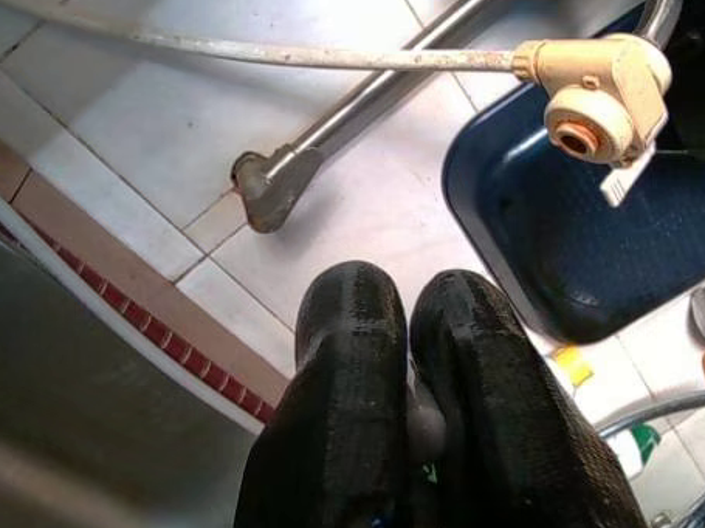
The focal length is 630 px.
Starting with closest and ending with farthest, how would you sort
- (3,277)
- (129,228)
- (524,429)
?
(524,429) → (3,277) → (129,228)

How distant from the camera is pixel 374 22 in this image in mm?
430

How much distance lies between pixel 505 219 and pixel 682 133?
0.143 metres

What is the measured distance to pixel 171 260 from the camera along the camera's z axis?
48.3 centimetres

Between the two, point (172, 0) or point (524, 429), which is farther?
point (172, 0)

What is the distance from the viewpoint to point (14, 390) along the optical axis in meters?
0.404

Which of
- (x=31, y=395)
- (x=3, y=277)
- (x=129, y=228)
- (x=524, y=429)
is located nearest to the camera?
(x=524, y=429)

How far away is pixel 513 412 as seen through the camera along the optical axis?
2.53 inches

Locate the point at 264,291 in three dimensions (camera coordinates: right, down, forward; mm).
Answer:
(-73, 24, 520)

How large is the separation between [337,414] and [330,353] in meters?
0.011

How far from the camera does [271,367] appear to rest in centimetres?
55.3

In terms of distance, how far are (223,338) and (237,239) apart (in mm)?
85

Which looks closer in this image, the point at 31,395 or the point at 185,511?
the point at 31,395

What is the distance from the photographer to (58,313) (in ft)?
1.259

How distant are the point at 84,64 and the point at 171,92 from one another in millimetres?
55

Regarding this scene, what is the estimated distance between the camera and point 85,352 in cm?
40.2

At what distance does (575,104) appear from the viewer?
0.280 m

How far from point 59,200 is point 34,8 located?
0.123 m

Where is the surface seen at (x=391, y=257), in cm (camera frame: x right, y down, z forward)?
(3.3, -0.5, 53.4)

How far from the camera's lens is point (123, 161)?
1.430 ft

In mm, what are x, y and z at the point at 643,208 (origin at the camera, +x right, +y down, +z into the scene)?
(239, -46, 506)

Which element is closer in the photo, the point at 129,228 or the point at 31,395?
the point at 31,395

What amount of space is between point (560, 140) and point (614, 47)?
0.047 meters
